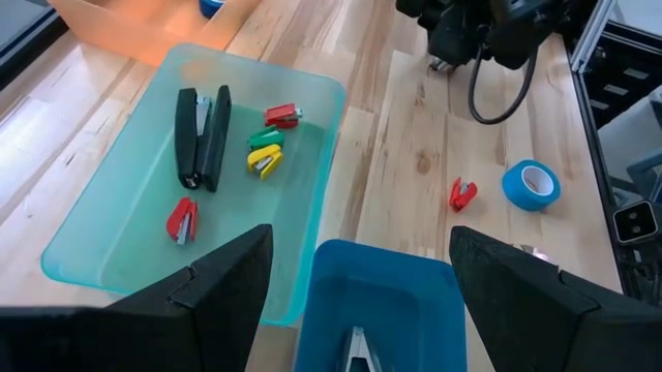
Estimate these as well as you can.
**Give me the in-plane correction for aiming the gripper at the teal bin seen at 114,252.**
It needs 20.9 centimetres to the left and 10.2 centimetres down.

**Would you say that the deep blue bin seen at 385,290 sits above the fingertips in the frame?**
No.

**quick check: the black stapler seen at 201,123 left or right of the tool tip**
Looks like left.

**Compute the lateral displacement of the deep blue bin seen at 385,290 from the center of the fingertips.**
Close to 4.1 centimetres to the right.

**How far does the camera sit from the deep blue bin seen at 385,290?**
The camera is 33.3 centimetres from the deep blue bin seen at 385,290.

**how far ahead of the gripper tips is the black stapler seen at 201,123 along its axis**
26.6 centimetres along the approach axis.

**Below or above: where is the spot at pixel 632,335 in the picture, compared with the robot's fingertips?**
The spot at pixel 632,335 appears below the robot's fingertips in the picture.

